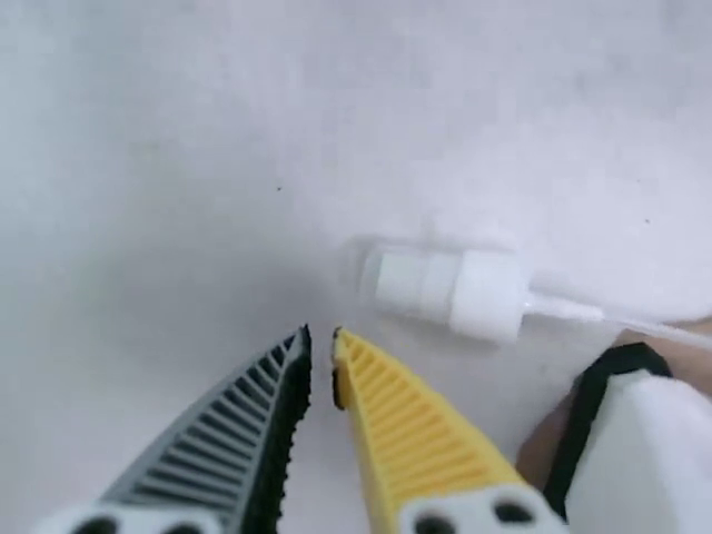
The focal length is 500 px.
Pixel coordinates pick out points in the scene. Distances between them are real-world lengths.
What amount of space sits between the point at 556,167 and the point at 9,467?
0.26m

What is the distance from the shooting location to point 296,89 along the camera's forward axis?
5.56 inches

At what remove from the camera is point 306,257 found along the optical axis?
159mm

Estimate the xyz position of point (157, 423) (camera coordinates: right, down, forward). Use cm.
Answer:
(-7.6, 6.0, 19.4)

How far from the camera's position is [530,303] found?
0.15 metres

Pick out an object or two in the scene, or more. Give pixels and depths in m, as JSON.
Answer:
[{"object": "table", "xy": [168, 134], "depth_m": 0.155}]

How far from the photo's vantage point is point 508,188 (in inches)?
5.35

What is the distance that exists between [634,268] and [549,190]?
3.3 cm

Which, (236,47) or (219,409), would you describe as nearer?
(219,409)

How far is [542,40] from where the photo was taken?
12.2 centimetres

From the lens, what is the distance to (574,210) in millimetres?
136

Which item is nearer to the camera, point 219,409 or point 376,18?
point 219,409

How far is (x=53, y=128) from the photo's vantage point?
6.52 inches

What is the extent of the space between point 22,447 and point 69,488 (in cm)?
2.7

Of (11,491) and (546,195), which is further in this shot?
(11,491)

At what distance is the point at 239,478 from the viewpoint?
85mm

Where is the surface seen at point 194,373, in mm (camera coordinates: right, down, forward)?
(-59, 38, 184)
